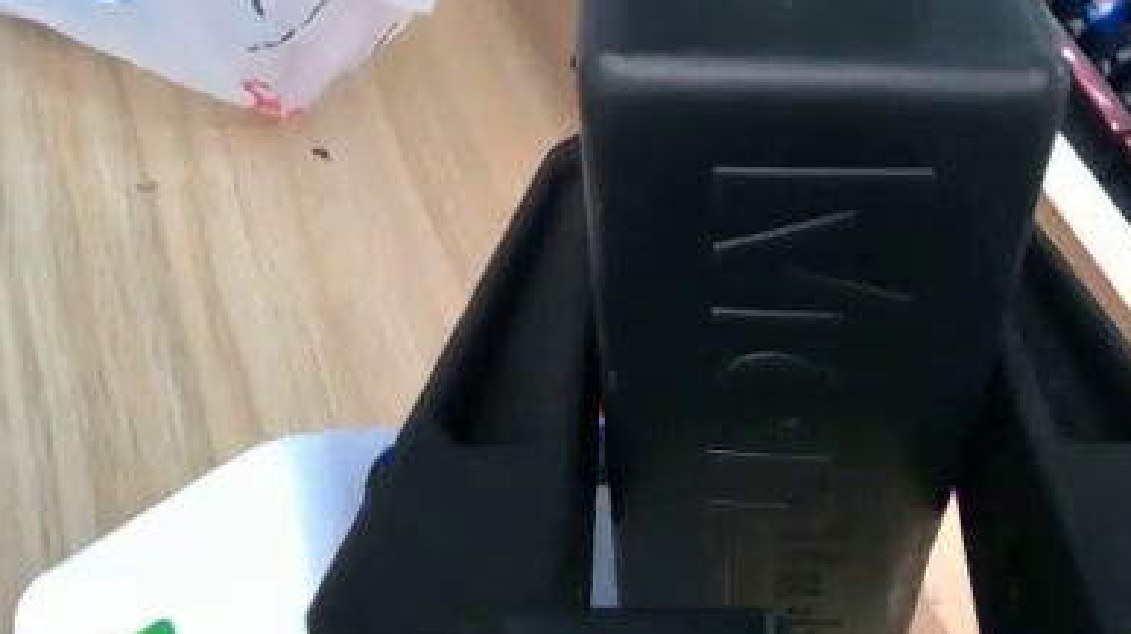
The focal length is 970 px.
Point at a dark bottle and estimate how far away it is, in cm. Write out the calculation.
Position in the image: (825, 54)
Edges: (587, 172), (1043, 176)
Apparent size = √((1043 − 587)² + (176 − 172)²) = 456 px
True size ≈ 3.1 cm
Depth = focal length × true size ÷ apparent size = 970 × 3.1 ÷ 456 = 6.6 cm
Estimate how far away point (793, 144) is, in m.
0.064
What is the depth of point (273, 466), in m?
0.129
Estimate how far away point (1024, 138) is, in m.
0.064
